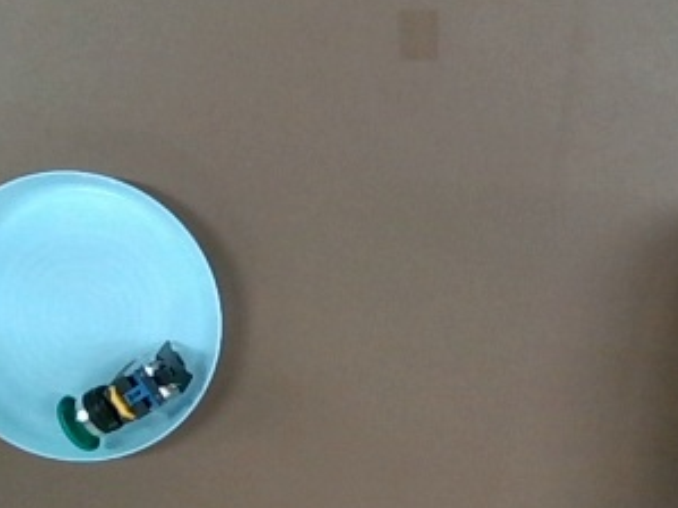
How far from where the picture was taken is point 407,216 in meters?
0.549

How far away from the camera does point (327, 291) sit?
1.830 feet

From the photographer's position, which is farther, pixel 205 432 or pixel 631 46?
pixel 205 432

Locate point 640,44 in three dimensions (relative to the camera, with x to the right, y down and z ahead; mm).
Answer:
(183, -127, 527)

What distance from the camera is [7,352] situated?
1.875 feet

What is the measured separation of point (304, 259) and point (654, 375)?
0.235 metres

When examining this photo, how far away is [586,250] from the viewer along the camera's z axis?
544 millimetres

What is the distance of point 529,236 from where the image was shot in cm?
54.6

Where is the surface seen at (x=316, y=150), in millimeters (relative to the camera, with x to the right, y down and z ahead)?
(-13, -63, 547)

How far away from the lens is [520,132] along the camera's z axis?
1.766 feet

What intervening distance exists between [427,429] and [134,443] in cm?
18.6

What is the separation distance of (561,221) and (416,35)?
145 millimetres

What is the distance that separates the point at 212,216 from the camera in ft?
1.825

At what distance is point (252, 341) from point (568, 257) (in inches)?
8.13

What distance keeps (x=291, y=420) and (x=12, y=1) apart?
1.019 feet

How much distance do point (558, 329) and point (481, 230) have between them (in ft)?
0.265

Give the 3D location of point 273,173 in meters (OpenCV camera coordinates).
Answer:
(-0.040, -0.050, 0.551)

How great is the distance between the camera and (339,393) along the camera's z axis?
56.5cm

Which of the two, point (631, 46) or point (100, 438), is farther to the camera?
point (100, 438)

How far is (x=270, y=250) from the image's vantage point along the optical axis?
0.557 metres

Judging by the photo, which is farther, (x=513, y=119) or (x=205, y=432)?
(x=205, y=432)
